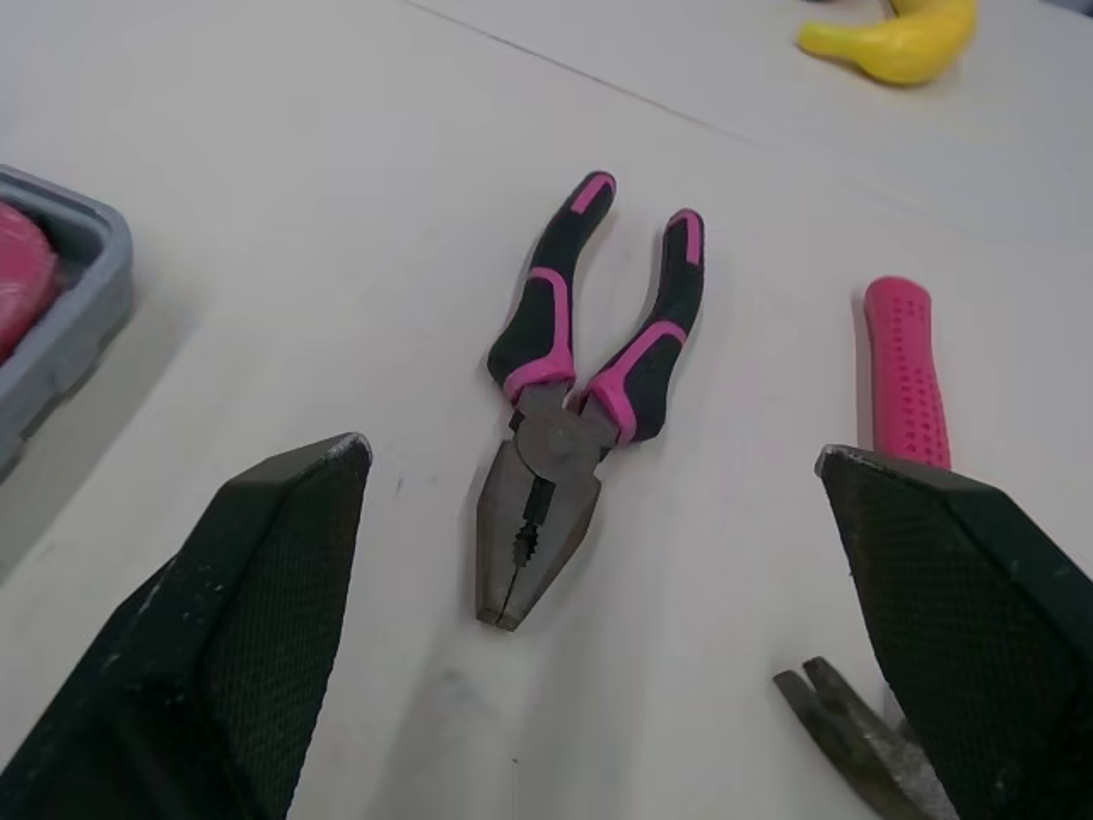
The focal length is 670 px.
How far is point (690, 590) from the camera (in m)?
0.167
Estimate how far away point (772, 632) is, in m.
0.166
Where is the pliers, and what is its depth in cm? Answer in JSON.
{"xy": [537, 503], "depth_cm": 15.5}
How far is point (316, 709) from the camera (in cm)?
7.9
